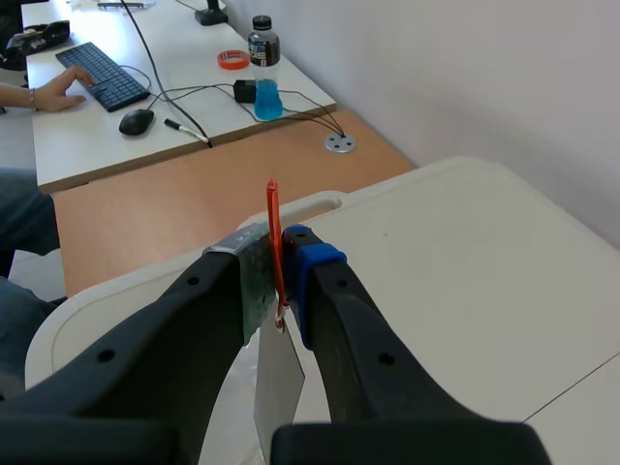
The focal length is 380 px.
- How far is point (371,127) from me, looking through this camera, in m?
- I'd estimate 0.919 m.
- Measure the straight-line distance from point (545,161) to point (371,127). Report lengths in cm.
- They're about 43.7 cm apart.
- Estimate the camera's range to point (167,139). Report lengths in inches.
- The depth is 33.7 in.
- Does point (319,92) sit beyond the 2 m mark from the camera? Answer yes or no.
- No.
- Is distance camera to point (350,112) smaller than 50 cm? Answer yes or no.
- No.
